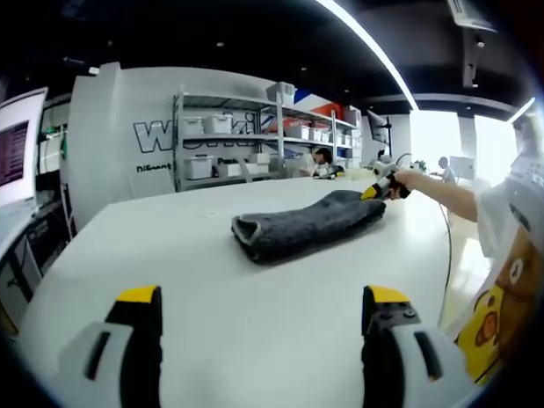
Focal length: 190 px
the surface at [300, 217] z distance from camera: 14.1 in
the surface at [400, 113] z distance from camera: 173.4 in
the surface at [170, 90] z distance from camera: 78.6 in
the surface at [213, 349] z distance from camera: 4.9 in
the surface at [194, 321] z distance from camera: 6.2 in
